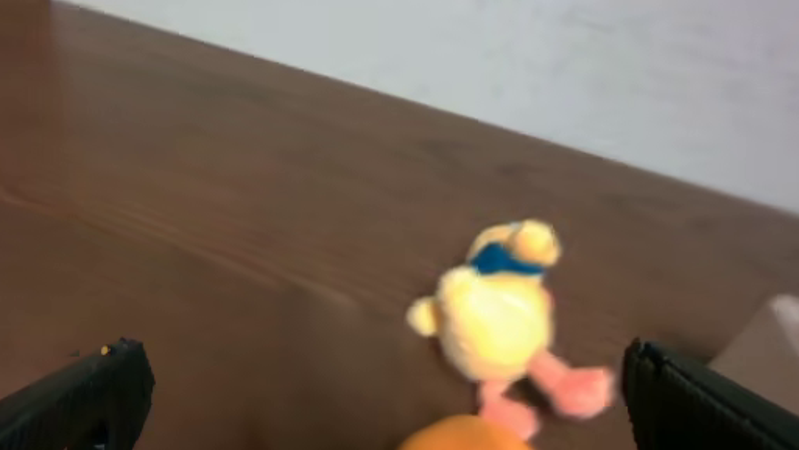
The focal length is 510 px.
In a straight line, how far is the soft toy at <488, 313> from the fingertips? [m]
about 0.190 m
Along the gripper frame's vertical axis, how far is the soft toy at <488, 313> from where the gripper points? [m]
0.108 m down
